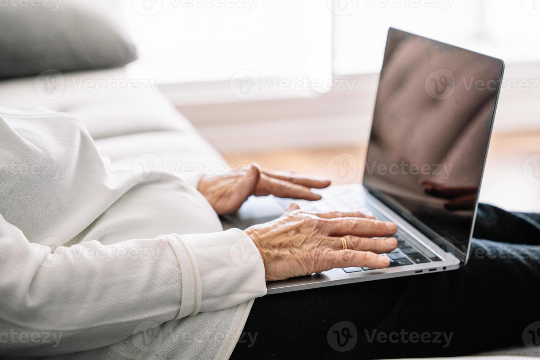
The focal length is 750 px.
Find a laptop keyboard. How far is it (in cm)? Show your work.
Position in the image: (357, 204)
Opposite edges: (277, 199), (439, 261)
Apparent span = √((439 - 277)² + (261 - 199)²) = 173 px
True span ≈ 21.4 cm
Distance = focal length × true span / apparent span = 750 × 21.4 / 173 = 92.8 cm
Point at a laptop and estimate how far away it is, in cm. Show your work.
Position in the image: (412, 162)
Opposite edges: (332, 285), (477, 54)
Apparent span = √((477 - 332)² + (285 - 54)²) = 273 px
True span ≈ 30.1 cm
Distance = focal length × true span / apparent span = 750 × 30.1 / 273 = 82.7 cm
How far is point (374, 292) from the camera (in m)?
0.73
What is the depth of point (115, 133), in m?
1.09
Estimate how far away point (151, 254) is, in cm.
67.9
